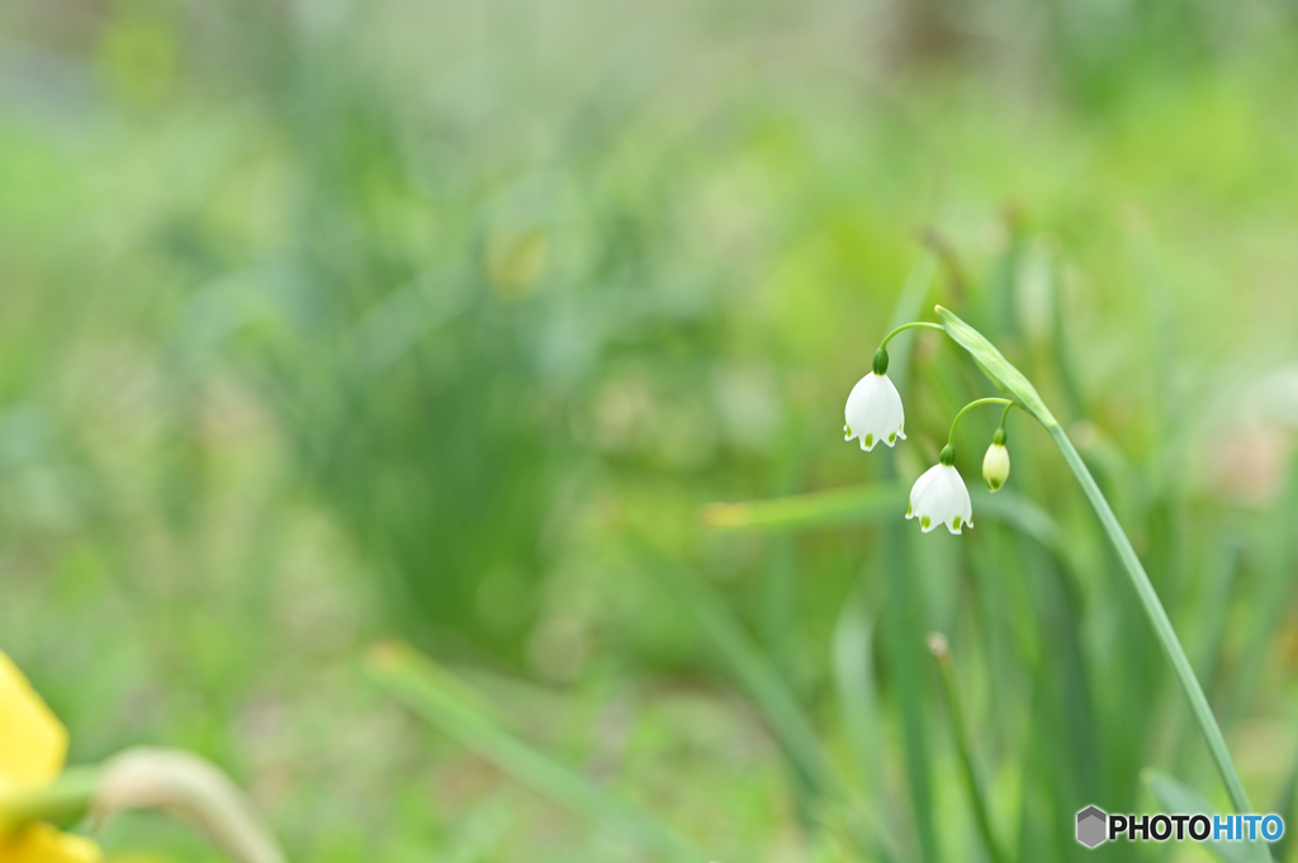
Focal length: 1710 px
How far is the green sepal located at (996, 366) from the spot at (1045, 681)? Use millimetres. Roughly is fine.
Answer: 215 millimetres or so.
Which is nearer in depth, the spot at (1045, 681) or the green sepal located at (996, 366)?
Answer: The nearer one is the green sepal located at (996, 366).
Estimate depth: the spot at (1083, 725). Use millimetres. Roughly is fine.
Answer: It's about 566 millimetres away.
what is distance of the flower stalk located at (956, 497) to the camera
Use millimetres. Roughly is fine.
Answer: I'd say 398 millimetres.
Find the real distance, not the image one, between the spot at (1083, 725) and the flower stalk located at (956, 497). Use millimetres. Roughly is fine.
Answer: They're about 201 millimetres apart.
